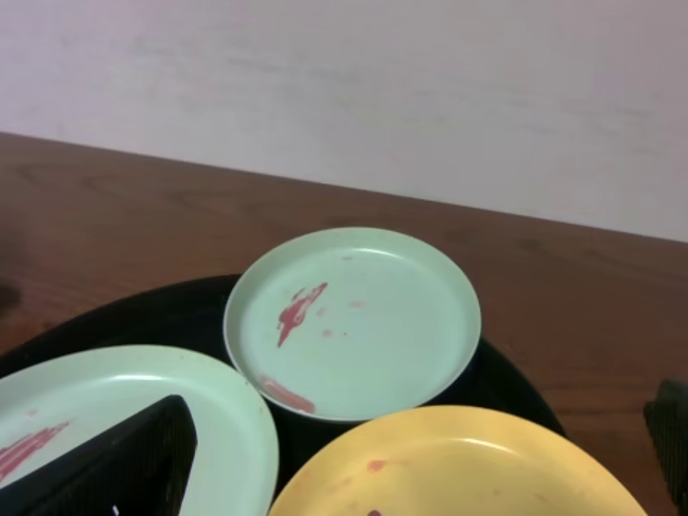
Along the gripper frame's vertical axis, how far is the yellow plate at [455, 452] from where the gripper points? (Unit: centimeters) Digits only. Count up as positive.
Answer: -14.3
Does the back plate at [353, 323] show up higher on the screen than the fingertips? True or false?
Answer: True.
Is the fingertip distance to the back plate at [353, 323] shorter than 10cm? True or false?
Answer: False.
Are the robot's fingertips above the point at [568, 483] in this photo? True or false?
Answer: True.
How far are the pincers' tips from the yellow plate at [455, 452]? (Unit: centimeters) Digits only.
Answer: 19.2
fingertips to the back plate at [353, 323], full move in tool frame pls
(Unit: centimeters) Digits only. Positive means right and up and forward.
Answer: (-4.4, -12.4, 23.2)
